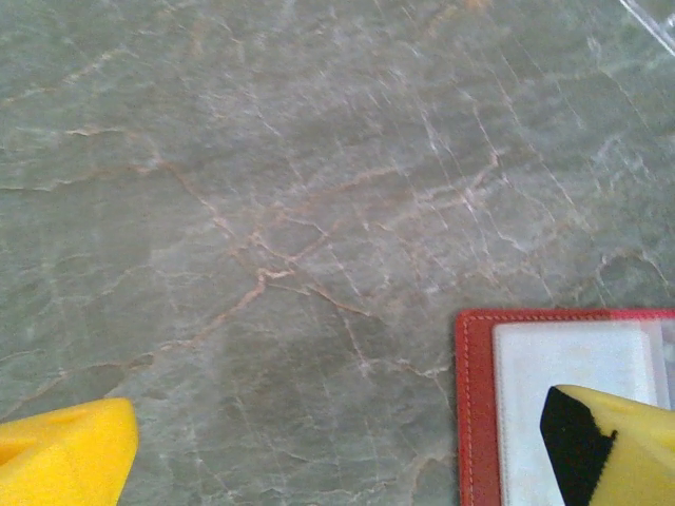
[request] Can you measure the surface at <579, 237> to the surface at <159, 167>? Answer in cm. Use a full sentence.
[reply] Taking depth into account, the surface at <579, 237> and the surface at <159, 167> are 17.3 centimetres apart.
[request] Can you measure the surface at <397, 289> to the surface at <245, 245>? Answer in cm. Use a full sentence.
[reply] Taking depth into account, the surface at <397, 289> and the surface at <245, 245> are 6.3 centimetres apart.
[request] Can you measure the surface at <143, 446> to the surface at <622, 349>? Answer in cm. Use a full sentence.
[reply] Taking depth into account, the surface at <143, 446> and the surface at <622, 349> are 18.6 centimetres apart.
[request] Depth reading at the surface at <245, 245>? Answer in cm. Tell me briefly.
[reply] The camera depth at the surface at <245, 245> is 16.8 centimetres.
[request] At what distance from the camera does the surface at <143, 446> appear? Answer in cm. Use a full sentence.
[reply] Seen from the camera, the surface at <143, 446> lies at a depth of 16.1 centimetres.
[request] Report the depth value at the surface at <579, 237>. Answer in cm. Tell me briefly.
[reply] The surface at <579, 237> sits 16.4 centimetres from the camera.
